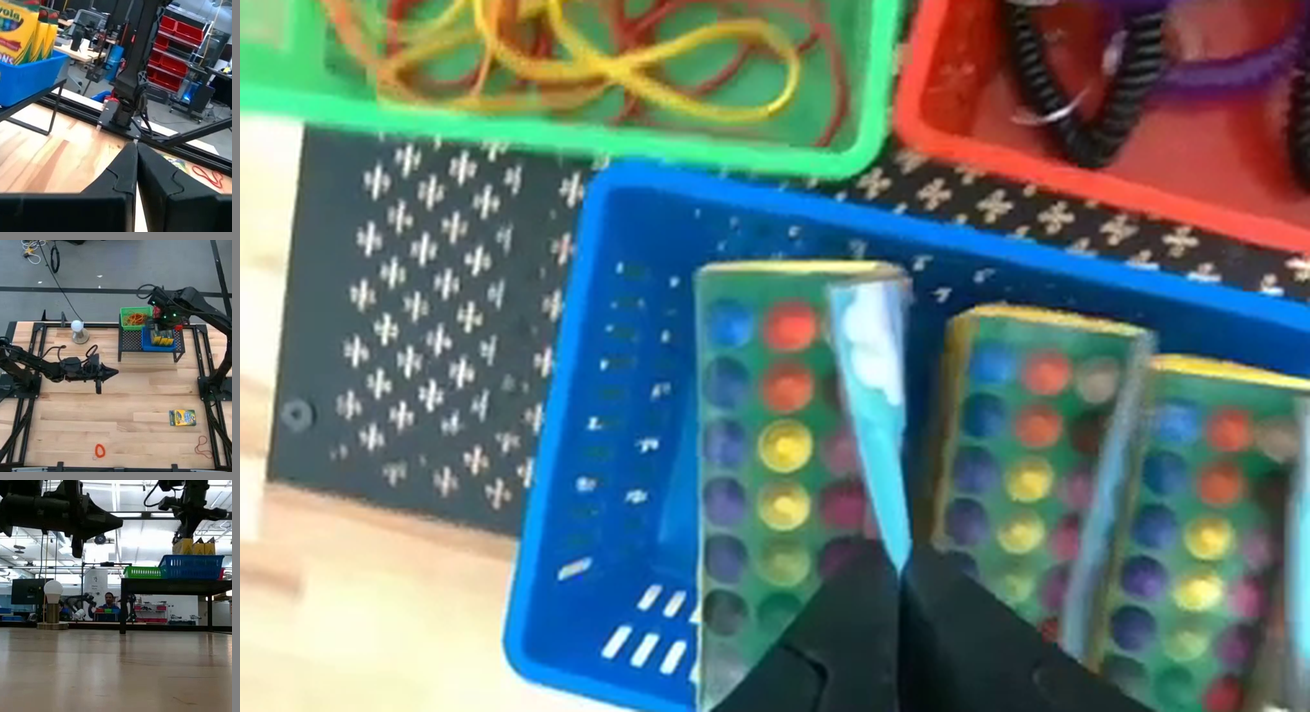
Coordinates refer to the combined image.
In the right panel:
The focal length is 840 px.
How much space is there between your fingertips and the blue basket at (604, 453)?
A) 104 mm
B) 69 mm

A

